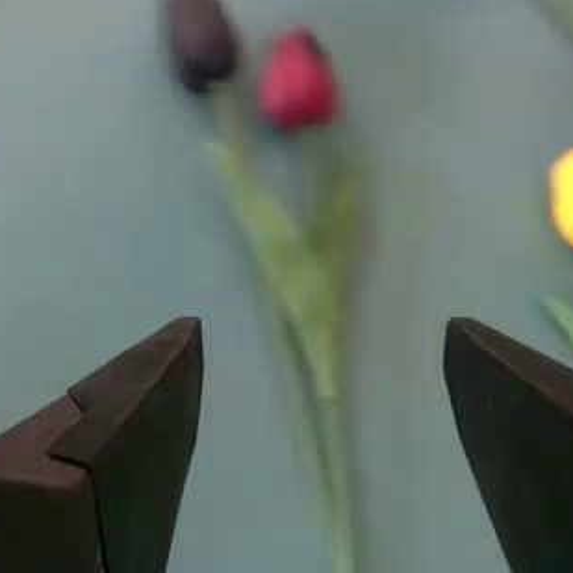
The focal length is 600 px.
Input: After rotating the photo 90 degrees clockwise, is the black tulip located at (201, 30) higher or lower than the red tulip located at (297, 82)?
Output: higher
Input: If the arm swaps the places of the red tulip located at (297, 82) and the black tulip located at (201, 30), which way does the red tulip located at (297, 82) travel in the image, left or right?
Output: left
